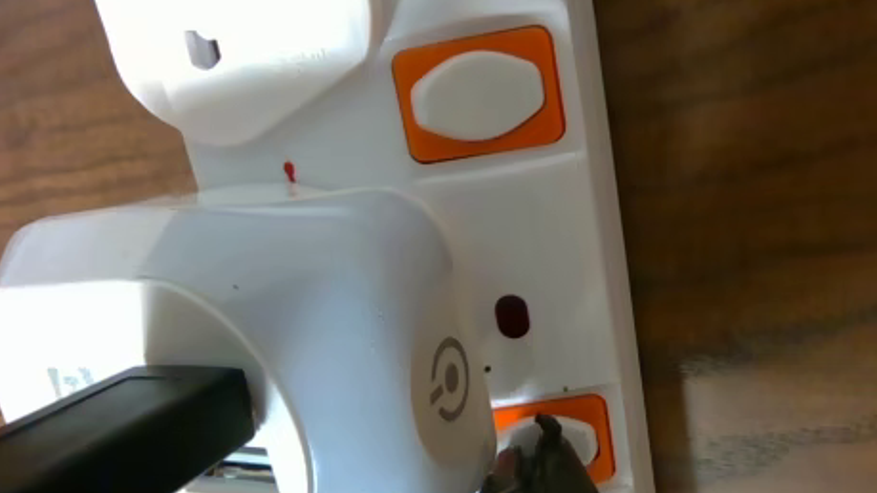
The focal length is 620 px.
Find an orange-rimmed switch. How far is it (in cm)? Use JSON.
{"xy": [478, 86], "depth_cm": 8.3}
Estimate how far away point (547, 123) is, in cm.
8.5
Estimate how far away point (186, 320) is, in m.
0.065
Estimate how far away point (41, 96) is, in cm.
14.5
